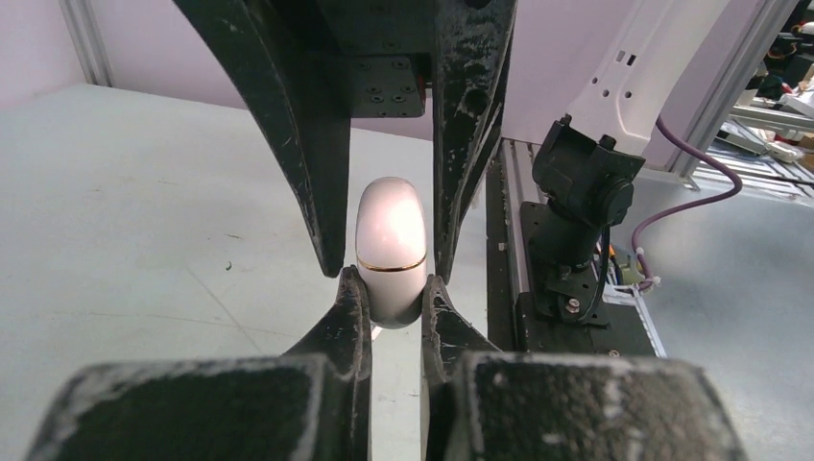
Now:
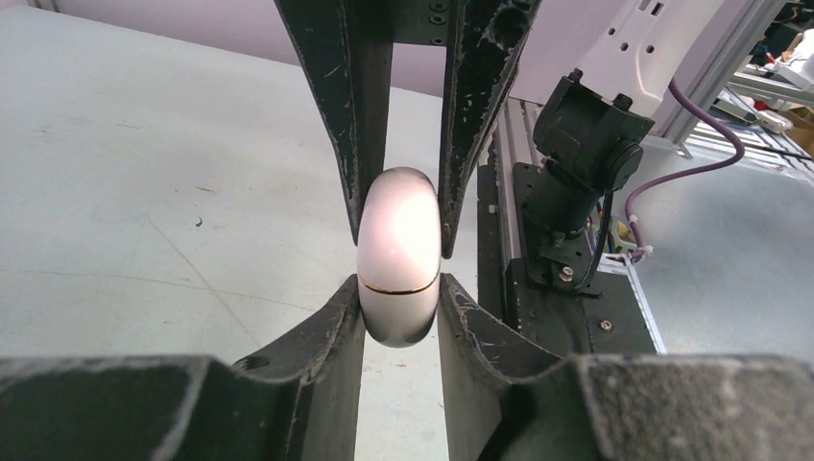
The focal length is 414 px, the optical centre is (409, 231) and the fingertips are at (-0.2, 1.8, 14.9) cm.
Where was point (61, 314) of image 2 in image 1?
[108, 351]
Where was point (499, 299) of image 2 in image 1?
[510, 332]
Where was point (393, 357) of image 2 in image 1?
[406, 388]
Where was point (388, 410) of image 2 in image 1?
[402, 438]
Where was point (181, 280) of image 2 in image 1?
[213, 319]
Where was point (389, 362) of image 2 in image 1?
[402, 392]
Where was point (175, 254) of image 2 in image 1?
[207, 295]
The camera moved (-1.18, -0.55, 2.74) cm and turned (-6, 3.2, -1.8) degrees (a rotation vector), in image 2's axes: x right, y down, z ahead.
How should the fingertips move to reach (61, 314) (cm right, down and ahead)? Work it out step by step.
Same point in image 1: (108, 351)
Lens distortion: small
Corrected for the turn = (108, 351) rotated by (6, -3.2, 1.8) degrees = (76, 299)
Shift in x = 76 - 61 = 15 px
Pixels from centre = 76 - 409 = -333 px
Depth = (focal length * move right - pixels from centre * move ahead) / shift = (414 * (-1.18) - (-333) * 2.74) / 15 = (-488.52 - (-912.42)) / 15 = 423.9 / 15 = 28.3 cm
Right of the camera ≈ -24.1 cm
Down from the camera ≈ 5.7 cm
From the fingertips = (right, down, depth) - fingertips = (-24.1, 5.7, 28.3) - (-0.2, 1.8, 14.9) = (-23.9, 3.9, 13.4) cm
Between the fingers? no
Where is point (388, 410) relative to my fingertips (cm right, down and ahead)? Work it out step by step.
Same point in image 1: (402, 438)
Lens distortion: small
Corrected for the turn = (402, 438) rotated by (6, -3.2, 1.8) degrees = (374, 386)
Shift in y = 386 - 410 = -24 px
Pixels from centre = 386 - 231 = 155 px
Depth = (focal length * move down - pixels from centre * move ahead) / shift = (414 * (-0.55) - 155 * 2.74) / (-24) = (-227.7 - 424.7) / (-24) = -652.4 / (-24) = 27.2 cm
Right of the camera = (x - centre x) * depth / focal length = (388 - 409) * 27.2 / 414 = -1.4 cm
Down from the camera = (y - centre y) * depth / focal length = (410 - 231) * 27.2 / 414 = 11.8 cm
From the fingertips = (right, down, depth) - fingertips = (-1.4, 11.8, 27.2) - (-0.2, 1.8, 14.9) = (-1.2, 10.0, 12.3) cm
Between the fingers? no
